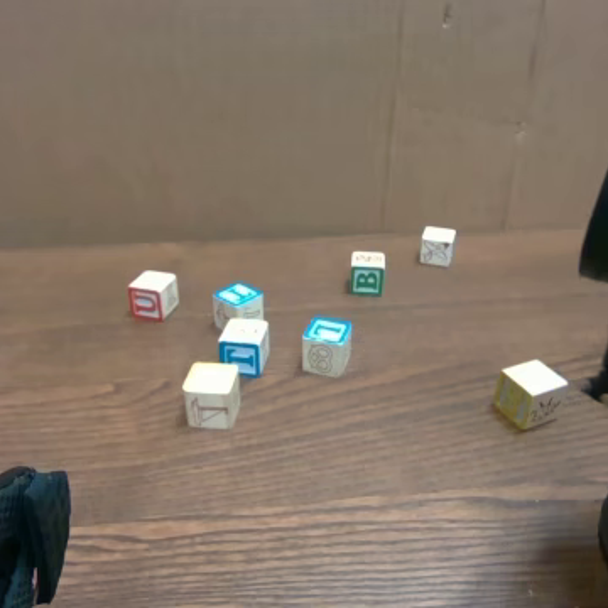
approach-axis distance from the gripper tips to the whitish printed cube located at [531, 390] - 21 centimeters
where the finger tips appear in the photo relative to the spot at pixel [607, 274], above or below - Below
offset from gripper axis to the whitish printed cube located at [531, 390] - Right: 14 centimeters, then down: 13 centimeters
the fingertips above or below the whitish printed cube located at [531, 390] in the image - Below
